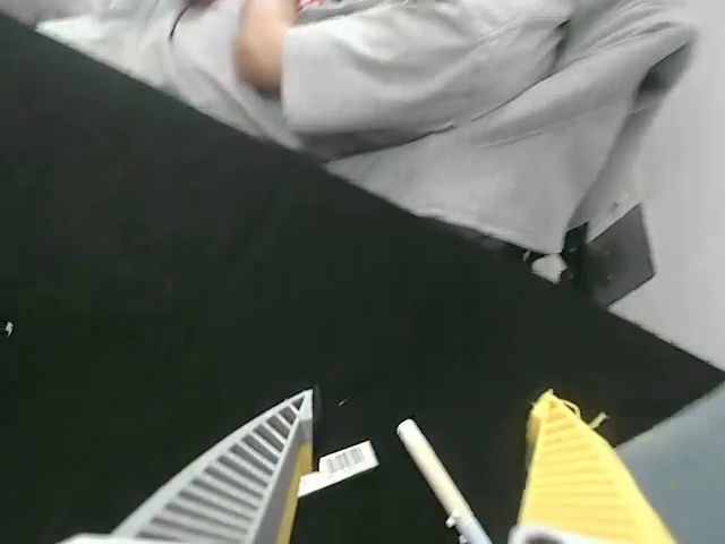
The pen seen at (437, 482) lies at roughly 332 millimeters from the camera.
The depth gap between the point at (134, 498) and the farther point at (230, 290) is 75 millimeters.
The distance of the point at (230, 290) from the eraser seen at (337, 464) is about 132 millimeters.
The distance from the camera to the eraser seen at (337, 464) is 318 millimeters.
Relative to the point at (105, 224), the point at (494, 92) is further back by 186 millimeters.
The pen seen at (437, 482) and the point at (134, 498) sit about 181 millimeters from each other.
